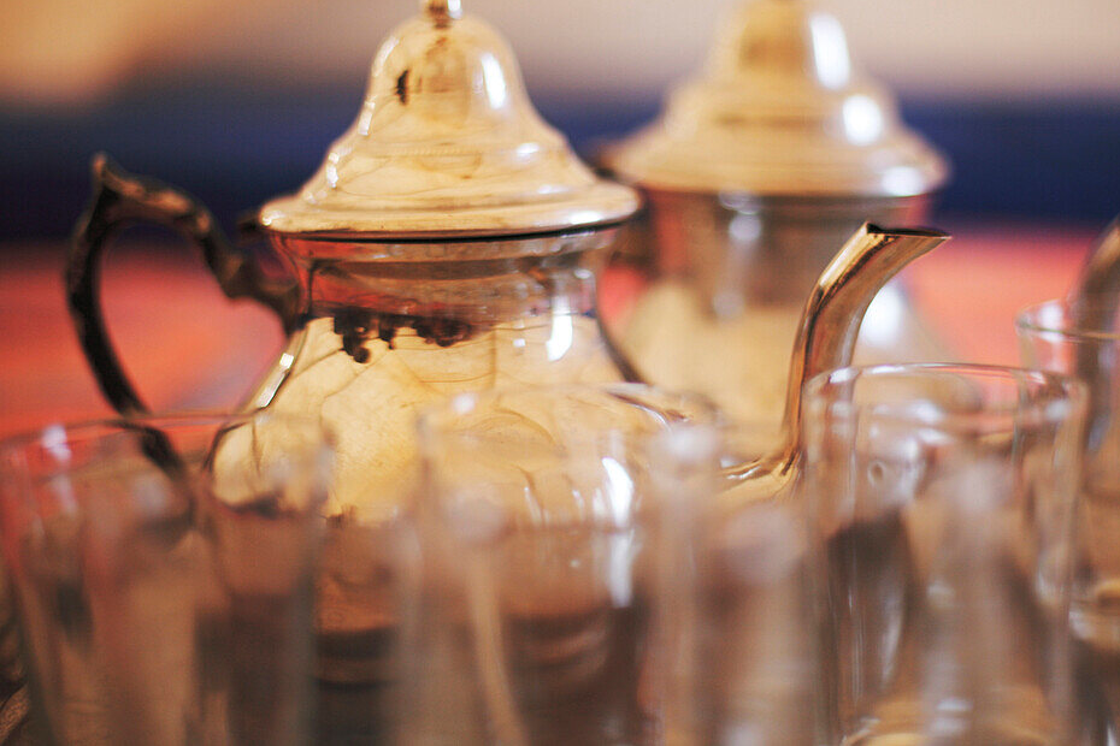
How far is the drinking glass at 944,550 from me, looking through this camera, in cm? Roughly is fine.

The camera is 37 cm from the drinking glass at 944,550.

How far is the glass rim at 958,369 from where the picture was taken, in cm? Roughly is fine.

It's about 39 cm away.

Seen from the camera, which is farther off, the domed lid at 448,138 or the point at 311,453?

The domed lid at 448,138 is farther.

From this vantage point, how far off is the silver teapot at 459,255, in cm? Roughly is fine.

Approximately 43 cm.

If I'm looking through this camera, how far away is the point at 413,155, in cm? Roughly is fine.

Maybe 45 cm.

